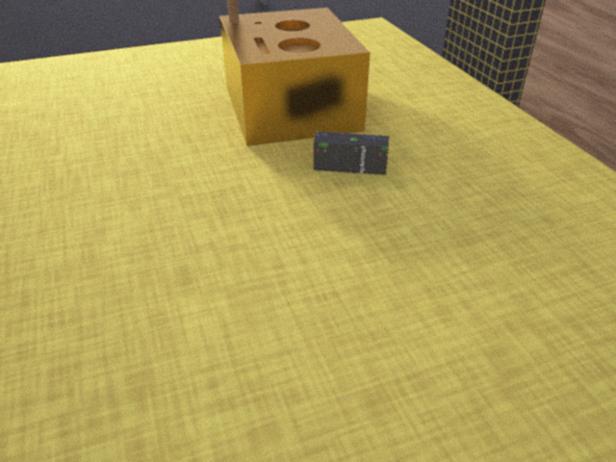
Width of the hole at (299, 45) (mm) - 38 millimetres
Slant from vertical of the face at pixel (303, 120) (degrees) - 0°
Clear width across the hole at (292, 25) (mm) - 34 millimetres
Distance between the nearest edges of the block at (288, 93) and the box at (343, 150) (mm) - 38 millimetres
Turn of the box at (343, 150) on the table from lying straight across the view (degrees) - 7°
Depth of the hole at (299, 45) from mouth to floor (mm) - 5 millimetres
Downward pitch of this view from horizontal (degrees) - 38°
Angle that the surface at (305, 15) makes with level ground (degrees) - 1°
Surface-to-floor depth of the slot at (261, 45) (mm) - 4 millimetres
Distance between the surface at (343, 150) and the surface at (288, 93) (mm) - 74 millimetres
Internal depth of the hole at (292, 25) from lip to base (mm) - 9 millimetres
